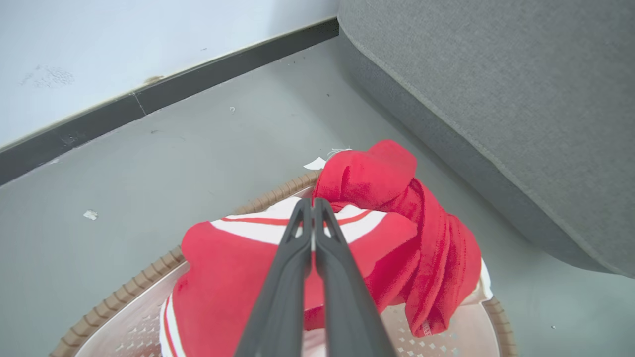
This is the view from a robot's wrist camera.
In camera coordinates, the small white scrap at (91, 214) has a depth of 299 millimeters.
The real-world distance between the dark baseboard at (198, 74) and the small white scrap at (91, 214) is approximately 251 millimeters.
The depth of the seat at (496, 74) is 252 millimeters.
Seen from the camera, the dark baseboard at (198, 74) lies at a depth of 393 millimeters.
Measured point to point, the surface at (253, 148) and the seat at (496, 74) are 328 millimeters apart.
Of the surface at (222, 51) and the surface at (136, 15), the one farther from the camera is the surface at (222, 51).
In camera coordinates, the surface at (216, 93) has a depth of 424 millimeters.
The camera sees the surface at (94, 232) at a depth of 291 millimeters.
